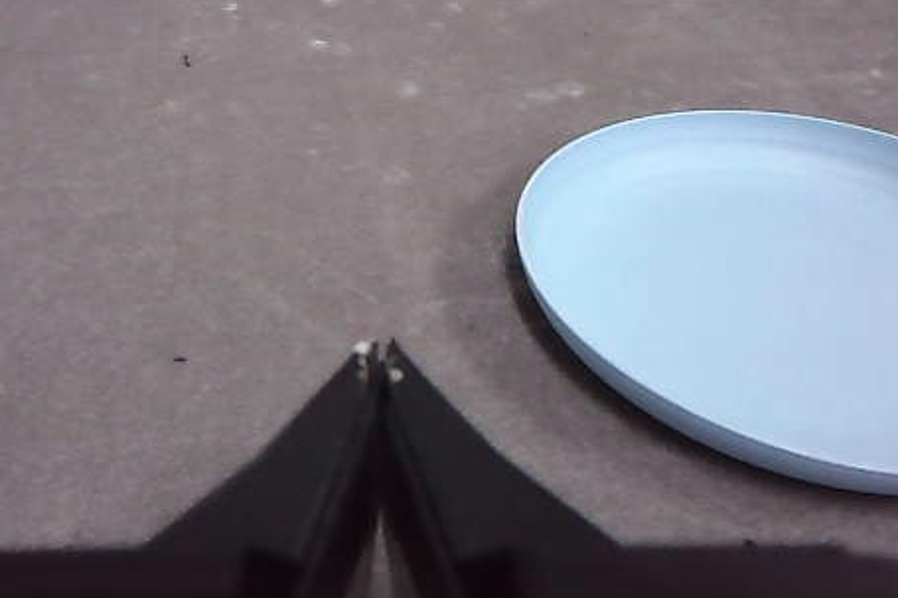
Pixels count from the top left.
Along the approach direction, how far is the plate at column 772, row 277 past the fingertips (m)?
=> 0.187 meters.
is the gripper right of the plate at column 772, row 277
=> No.
